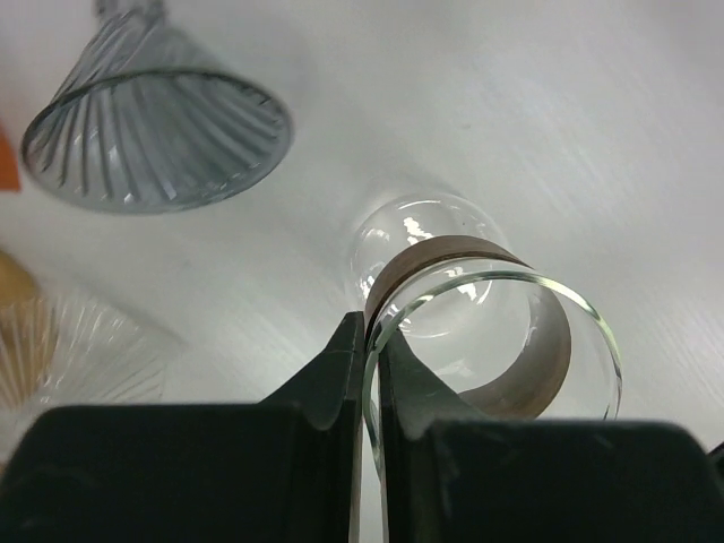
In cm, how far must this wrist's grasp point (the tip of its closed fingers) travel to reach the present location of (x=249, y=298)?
13.5

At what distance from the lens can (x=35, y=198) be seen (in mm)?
240

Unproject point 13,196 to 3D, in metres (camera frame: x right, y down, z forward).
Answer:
(-0.194, -0.042, 0.239)

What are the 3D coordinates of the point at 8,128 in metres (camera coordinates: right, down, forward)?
(-0.189, -0.076, 0.230)

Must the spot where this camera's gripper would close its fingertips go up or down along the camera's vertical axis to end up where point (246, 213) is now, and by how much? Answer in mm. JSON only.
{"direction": "up", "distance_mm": 53}

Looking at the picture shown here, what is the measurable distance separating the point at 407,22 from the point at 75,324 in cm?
25.6

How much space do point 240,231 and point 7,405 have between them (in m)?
0.179

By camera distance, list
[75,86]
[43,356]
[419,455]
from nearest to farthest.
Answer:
1. [419,455]
2. [75,86]
3. [43,356]

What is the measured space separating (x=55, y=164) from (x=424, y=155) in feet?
0.663

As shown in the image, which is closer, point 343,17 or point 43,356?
point 343,17

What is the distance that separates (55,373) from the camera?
10.44 inches

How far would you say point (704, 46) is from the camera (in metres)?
0.249

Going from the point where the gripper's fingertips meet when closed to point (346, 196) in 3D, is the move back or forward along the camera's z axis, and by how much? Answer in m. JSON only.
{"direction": "forward", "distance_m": 0.104}

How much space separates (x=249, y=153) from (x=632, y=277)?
0.814 ft

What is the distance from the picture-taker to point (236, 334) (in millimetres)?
269

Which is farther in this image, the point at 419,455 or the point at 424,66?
the point at 424,66

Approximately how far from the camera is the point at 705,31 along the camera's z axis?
9.71 inches

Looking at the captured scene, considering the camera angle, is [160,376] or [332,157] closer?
[332,157]

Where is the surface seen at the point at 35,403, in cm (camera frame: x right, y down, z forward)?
(-20.4, 8.0, 26.8)

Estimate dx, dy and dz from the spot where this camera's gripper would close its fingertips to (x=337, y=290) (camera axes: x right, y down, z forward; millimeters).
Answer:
(-19, -8, 118)

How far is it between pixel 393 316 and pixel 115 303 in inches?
7.90

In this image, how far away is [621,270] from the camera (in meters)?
0.279

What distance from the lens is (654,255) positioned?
278mm

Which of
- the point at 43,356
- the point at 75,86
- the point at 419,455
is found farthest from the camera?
the point at 43,356

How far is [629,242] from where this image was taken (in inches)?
10.82

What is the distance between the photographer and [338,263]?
263 mm

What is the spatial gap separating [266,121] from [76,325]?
0.164 meters
